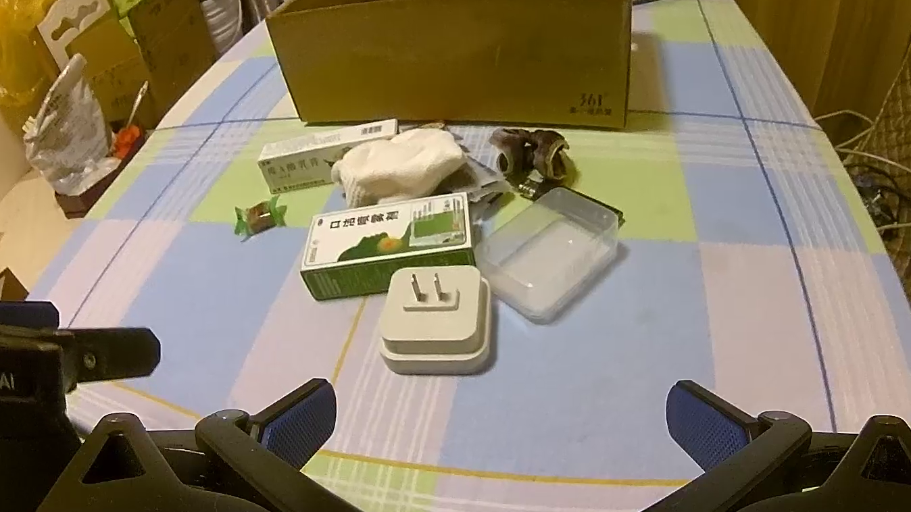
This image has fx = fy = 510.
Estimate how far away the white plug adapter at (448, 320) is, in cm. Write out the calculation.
True size ≈ 6.4 cm
Opposite edges: (380, 320), (490, 320)
Size in pixels = 490 - 380 = 110 px
Depth = focal length × true size / size in pixels = 510 × 6.4 / 110 = 29.7 cm
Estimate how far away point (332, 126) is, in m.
0.50
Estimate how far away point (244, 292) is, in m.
0.35
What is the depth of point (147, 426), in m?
0.27
